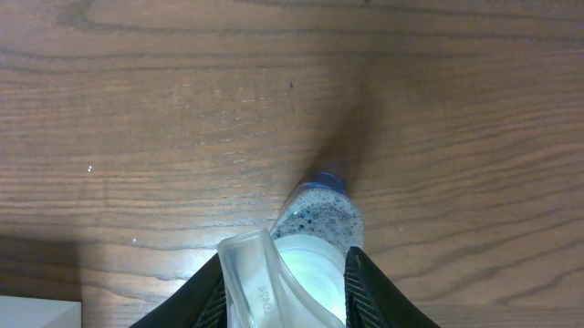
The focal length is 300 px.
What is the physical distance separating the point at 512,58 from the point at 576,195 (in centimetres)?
11.1

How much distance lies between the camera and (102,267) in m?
0.253

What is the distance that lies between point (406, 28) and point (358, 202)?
13.7 cm

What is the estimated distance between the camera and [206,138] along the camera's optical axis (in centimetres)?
24.0

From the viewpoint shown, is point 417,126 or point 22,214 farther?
point 22,214

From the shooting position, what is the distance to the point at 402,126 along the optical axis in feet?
0.740

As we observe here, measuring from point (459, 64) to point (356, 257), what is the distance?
19.4 centimetres

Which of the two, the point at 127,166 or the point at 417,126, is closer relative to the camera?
the point at 417,126

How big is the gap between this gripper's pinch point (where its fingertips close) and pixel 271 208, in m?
0.144

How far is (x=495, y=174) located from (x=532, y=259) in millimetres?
70

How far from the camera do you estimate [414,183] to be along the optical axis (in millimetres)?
227

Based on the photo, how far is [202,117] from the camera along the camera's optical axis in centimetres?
23.9

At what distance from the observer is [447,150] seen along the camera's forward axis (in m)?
0.223

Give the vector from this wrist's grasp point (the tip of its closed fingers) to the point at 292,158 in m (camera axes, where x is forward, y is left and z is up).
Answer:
(0.140, -0.003, 0.038)

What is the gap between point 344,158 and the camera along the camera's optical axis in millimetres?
231

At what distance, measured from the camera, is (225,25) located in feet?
0.767

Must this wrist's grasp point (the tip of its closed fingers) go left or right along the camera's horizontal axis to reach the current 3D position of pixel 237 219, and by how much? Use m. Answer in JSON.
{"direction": "left", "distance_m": 0.042}

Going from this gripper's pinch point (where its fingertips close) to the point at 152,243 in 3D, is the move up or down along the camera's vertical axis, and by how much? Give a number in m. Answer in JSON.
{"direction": "down", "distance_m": 0.034}

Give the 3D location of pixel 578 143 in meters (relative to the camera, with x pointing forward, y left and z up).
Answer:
(0.215, -0.212, 0.014)

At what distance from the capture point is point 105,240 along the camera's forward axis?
0.252 metres

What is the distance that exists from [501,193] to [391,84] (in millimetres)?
117

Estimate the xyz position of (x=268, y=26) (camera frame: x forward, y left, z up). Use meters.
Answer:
(0.231, 0.016, 0.106)

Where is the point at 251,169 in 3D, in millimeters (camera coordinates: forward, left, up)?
(238, 30, -6)

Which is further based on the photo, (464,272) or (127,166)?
(127,166)

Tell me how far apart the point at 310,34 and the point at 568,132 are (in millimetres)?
204
